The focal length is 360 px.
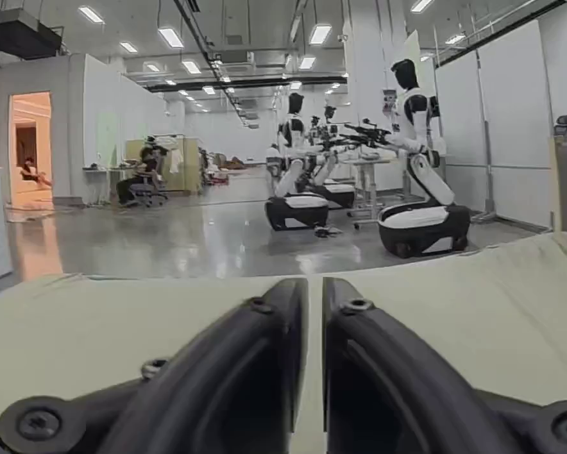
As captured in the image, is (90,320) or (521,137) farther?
(521,137)

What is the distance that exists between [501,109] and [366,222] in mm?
1957

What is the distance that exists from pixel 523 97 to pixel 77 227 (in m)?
5.683

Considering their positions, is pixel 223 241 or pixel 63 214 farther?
pixel 63 214

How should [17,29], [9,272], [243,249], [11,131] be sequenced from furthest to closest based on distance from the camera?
1. [11,131]
2. [17,29]
3. [243,249]
4. [9,272]

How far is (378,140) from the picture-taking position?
2.549m

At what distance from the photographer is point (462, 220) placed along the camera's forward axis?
8.669 feet

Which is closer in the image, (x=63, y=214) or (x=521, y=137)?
(x=521, y=137)

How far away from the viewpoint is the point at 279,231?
425.9cm

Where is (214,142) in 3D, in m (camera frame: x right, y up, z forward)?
(-1.546, 1.821, 7.853)

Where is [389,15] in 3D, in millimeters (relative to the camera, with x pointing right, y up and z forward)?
(1961, 3817, 5685)

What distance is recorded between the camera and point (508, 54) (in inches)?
101.20

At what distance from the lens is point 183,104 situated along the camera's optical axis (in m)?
7.749

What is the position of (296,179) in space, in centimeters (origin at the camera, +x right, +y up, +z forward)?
(15.1, 54.9, 419.1)

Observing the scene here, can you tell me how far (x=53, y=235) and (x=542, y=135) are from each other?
5.600 meters

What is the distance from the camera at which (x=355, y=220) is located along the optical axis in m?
4.265

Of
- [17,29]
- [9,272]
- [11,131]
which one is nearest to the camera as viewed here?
[9,272]

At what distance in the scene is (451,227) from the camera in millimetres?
2618

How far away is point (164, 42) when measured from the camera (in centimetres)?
759.1

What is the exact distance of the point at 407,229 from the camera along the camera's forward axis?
104.34 inches

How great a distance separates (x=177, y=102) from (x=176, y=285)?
751.7cm

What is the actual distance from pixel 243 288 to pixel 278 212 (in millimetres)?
3006

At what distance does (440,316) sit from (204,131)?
7.707 m
